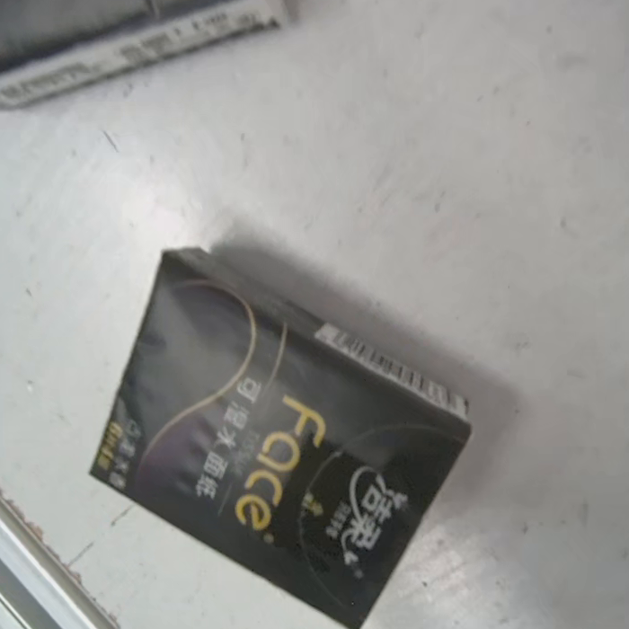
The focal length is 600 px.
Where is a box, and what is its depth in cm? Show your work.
Pixel: (283, 440)
Endpoints: (131, 355), (419, 520)
Apparent size = √((419 - 131)² + (520 - 355)²) = 332 px
Real size ≈ 5.7 cm
Depth = focal length × real size / apparent size = 600 × 5.7 / 332 = 10.3 cm
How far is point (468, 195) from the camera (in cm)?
10.8
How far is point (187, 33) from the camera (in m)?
0.102
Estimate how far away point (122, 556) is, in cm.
14.7
